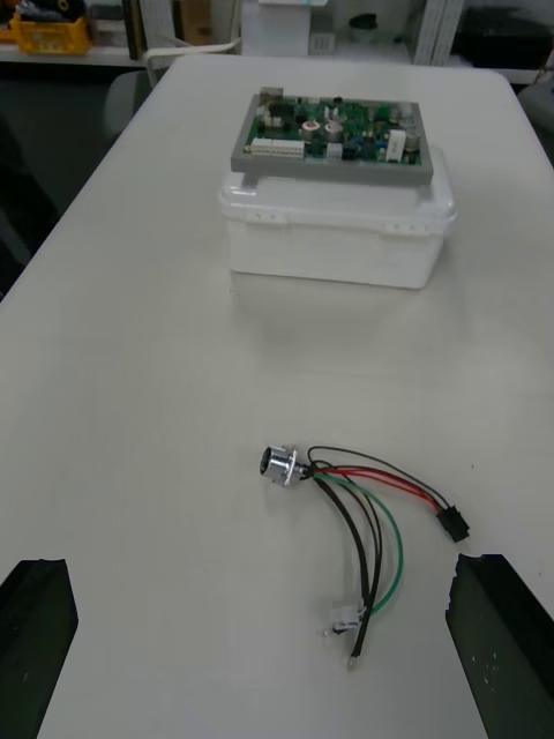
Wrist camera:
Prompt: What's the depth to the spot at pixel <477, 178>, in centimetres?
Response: Approximately 71.5 cm.

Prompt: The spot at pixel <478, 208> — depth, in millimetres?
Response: Estimated at 659 mm.

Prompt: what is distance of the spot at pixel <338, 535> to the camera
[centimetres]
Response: 35.7 cm.

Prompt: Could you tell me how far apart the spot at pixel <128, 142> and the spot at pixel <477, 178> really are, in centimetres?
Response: The distance is about 58.5 cm.

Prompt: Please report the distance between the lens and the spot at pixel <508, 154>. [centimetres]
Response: Approximately 76.8 cm.

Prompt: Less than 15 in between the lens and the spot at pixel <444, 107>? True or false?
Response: false

